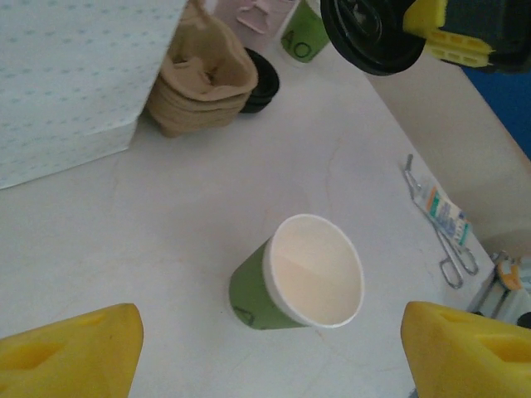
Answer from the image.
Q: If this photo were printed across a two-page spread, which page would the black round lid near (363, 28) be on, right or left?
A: Right.
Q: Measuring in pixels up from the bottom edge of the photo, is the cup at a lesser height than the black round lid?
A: Yes.
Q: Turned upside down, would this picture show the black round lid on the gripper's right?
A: No.
